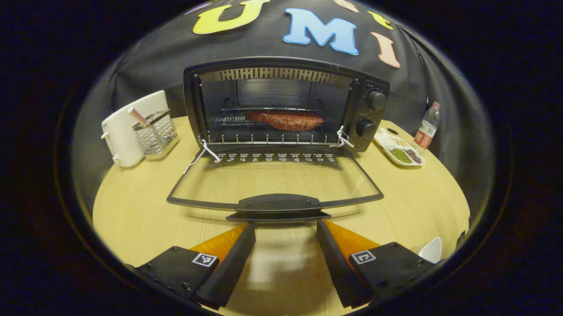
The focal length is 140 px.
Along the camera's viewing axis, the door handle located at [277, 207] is 0.14 m out.
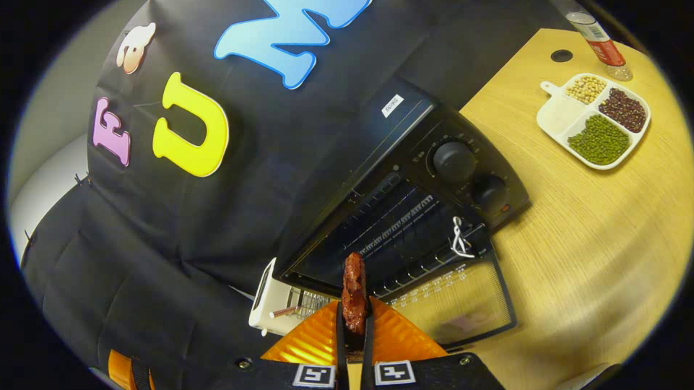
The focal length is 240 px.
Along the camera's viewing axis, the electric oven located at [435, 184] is 0.19 m out.
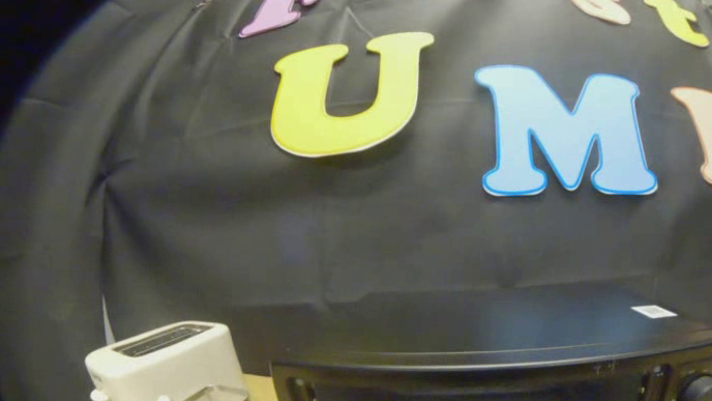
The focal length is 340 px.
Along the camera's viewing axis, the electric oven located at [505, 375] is 0.15 m out.
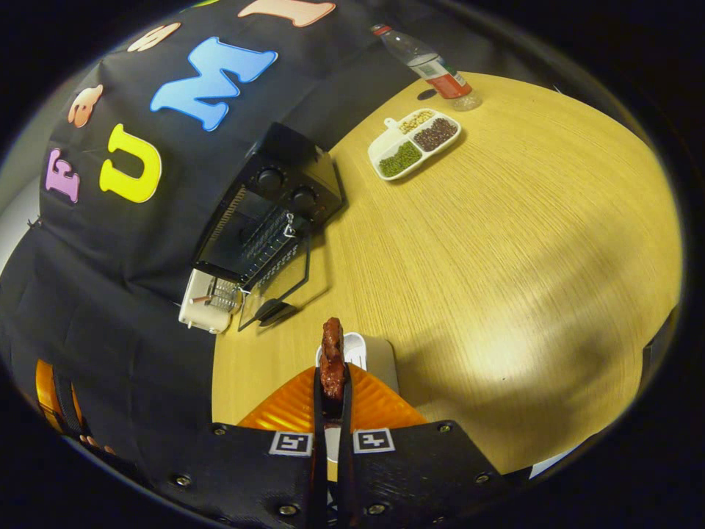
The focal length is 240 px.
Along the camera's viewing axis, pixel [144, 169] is 0.50 m out.
